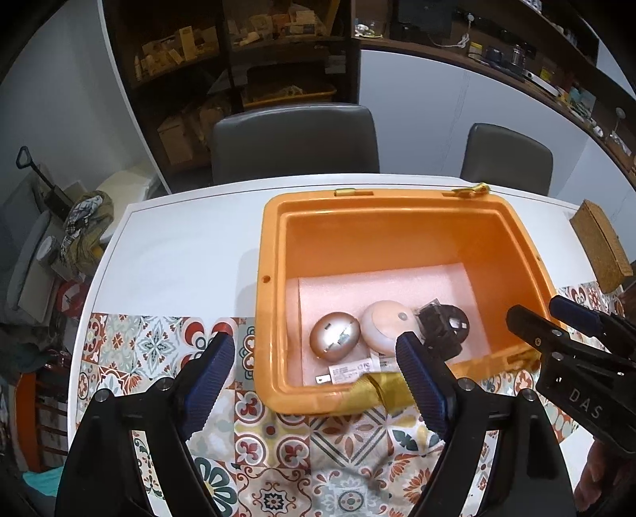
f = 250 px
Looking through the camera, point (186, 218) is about 43.1 centimetres away.
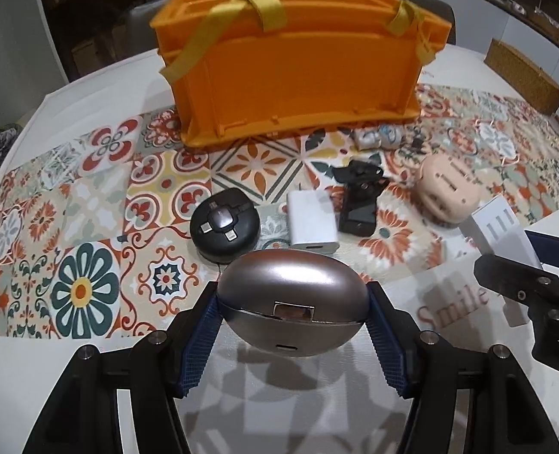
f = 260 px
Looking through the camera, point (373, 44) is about 19.0 centimetres away.
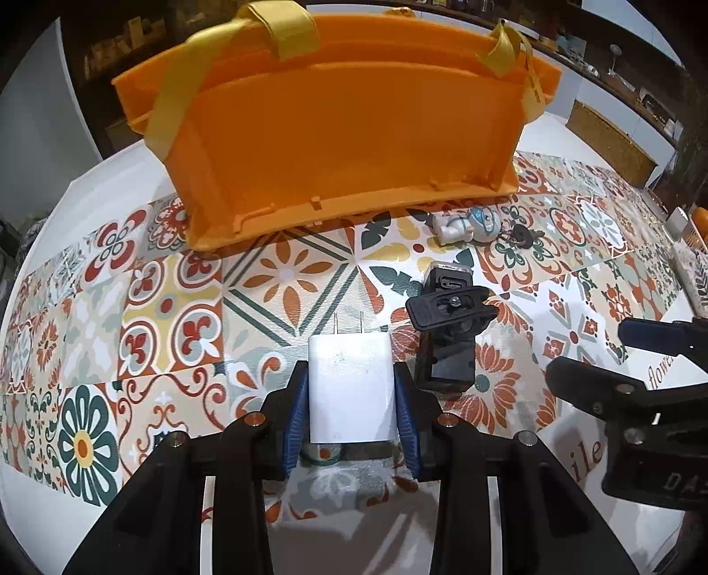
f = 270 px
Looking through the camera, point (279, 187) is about 16.3 centimetres away.
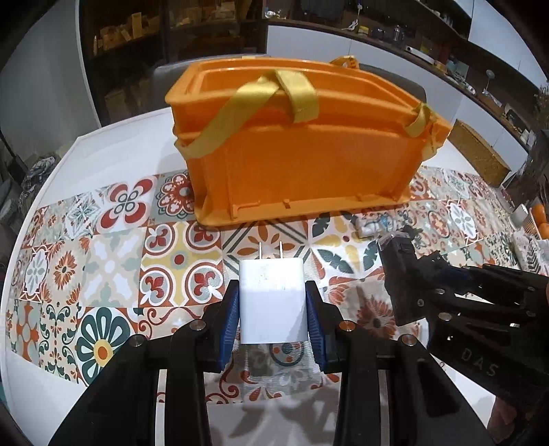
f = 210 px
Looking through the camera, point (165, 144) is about 32.3 centimetres away.
